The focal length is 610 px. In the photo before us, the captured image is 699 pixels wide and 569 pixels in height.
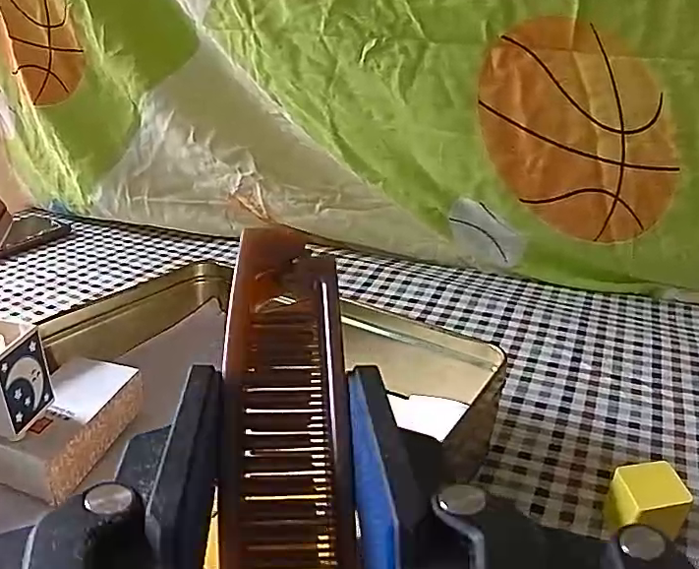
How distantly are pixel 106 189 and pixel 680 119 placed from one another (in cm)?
50.2

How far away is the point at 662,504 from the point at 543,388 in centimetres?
13.2

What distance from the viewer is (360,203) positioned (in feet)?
1.65

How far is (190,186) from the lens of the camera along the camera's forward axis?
0.54m

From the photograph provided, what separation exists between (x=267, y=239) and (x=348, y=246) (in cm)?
39.2

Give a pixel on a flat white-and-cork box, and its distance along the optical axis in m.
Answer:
(66,431), 0.226 m

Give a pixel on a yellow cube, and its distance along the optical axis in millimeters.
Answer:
(648,497), 214 millimeters

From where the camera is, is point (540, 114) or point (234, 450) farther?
point (540, 114)

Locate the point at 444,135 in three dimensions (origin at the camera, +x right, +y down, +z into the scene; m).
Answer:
(0.071, -0.108, 0.431)

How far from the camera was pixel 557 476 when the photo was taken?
0.26 meters

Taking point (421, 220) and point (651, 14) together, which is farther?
point (421, 220)

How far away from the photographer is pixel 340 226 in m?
0.52

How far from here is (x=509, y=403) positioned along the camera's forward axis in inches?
12.70

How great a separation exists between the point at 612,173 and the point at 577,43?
0.309 ft

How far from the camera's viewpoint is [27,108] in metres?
0.54

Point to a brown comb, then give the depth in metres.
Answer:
(287, 466), 0.105 metres

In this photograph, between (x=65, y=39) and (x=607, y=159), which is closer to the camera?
(x=607, y=159)

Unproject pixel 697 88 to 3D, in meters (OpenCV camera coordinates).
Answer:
(0.248, -0.129, 0.357)

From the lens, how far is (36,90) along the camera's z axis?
1.709ft

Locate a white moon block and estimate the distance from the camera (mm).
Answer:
(7, 382), 202 mm

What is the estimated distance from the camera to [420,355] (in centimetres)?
30.0
